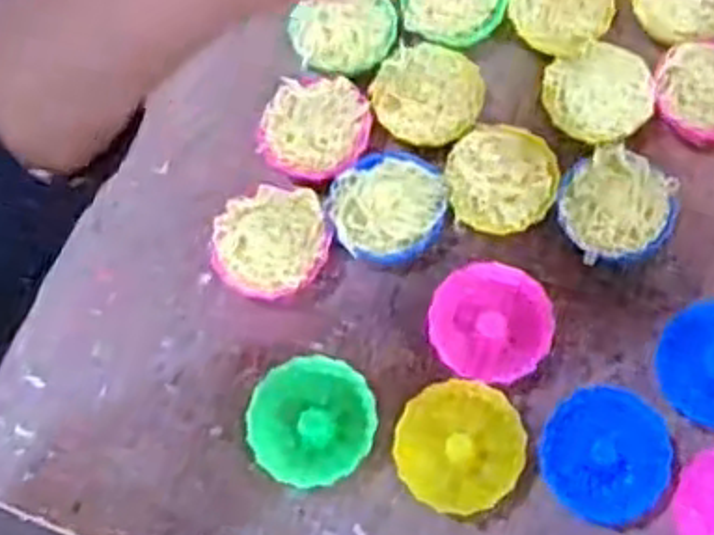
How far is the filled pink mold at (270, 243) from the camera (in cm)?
56.0
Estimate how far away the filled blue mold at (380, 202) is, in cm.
56.6
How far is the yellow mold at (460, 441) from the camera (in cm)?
51.1
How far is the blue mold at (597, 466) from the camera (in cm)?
51.0
